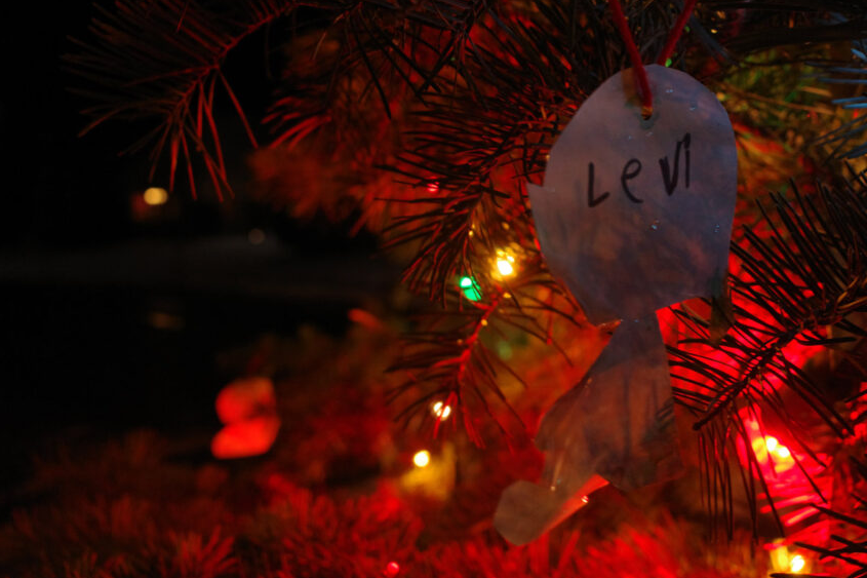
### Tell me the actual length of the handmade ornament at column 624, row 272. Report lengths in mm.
120mm

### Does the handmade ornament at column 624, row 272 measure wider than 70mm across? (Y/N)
N

